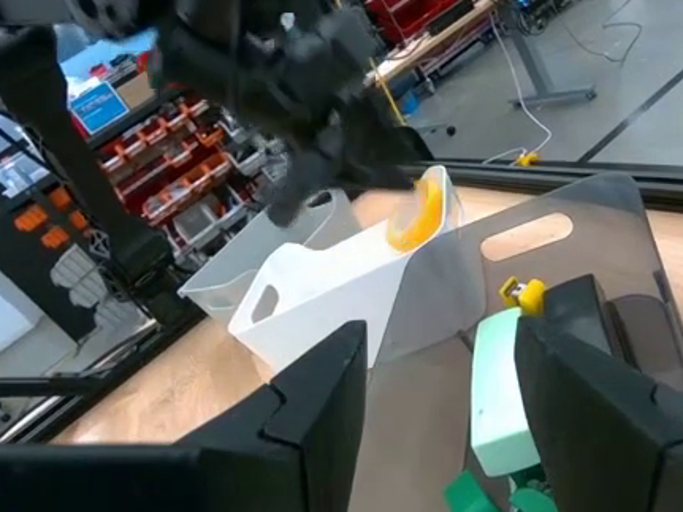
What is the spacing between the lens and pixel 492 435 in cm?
20.3

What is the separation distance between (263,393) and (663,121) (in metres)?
2.571

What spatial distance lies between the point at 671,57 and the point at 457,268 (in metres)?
3.008

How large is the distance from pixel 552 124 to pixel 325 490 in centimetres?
303.7

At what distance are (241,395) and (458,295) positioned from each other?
26.2cm

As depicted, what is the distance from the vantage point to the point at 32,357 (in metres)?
4.706

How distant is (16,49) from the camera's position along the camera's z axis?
0.523 m

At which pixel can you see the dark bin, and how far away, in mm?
[577,263], 292 mm

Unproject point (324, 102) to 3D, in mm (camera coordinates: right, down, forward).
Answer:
(-12, -113, 378)

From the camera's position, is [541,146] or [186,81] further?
[541,146]

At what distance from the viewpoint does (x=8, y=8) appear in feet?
1.430

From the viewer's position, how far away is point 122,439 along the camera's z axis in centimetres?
57.6

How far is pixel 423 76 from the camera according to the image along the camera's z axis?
476.3 cm

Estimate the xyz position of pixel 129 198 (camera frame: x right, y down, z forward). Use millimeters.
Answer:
(-904, -246, 2291)

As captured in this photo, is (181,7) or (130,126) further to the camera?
(130,126)

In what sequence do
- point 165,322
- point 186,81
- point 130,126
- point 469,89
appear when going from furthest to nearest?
point 469,89 > point 130,126 > point 165,322 > point 186,81

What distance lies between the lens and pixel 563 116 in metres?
2.769

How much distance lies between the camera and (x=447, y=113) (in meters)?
4.061
